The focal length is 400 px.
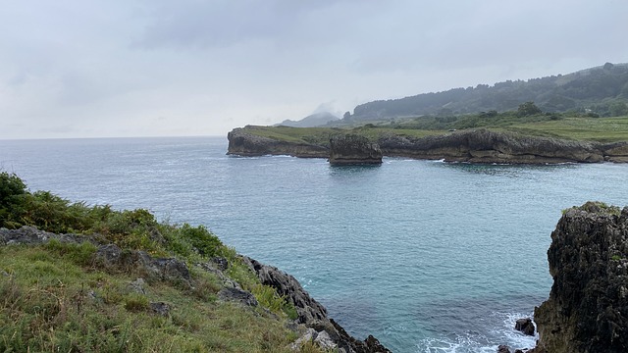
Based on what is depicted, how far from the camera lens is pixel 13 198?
16484 millimetres

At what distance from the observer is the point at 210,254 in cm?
2120

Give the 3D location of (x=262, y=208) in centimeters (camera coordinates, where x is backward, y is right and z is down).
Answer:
(-6000, -771, 477)

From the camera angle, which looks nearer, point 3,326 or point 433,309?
point 3,326

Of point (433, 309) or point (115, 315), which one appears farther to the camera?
point (433, 309)

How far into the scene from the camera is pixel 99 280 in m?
11.9

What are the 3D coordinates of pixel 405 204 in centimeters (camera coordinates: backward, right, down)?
(-6203, 1419, 433)

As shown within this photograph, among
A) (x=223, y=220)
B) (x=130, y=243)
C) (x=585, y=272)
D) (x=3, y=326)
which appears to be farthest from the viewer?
(x=223, y=220)

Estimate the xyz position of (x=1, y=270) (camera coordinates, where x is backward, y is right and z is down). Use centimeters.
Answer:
(-1060, -826, 248)

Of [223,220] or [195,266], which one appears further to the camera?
[223,220]

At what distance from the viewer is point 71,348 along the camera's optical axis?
7.39 metres

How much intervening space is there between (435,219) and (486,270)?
17.2 meters

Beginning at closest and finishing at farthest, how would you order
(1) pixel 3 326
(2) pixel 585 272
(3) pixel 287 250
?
1. (1) pixel 3 326
2. (2) pixel 585 272
3. (3) pixel 287 250

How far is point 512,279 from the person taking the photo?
33.8 meters

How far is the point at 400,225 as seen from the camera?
50.1 meters

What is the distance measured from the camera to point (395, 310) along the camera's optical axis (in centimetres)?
2861

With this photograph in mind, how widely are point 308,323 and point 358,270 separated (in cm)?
1935

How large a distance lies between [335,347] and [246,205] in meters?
51.4

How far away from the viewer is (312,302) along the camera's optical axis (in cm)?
2430

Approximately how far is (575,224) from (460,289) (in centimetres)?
1291

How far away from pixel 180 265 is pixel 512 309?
25.2 m

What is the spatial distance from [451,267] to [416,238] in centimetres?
825

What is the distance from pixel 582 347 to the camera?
18.4 m
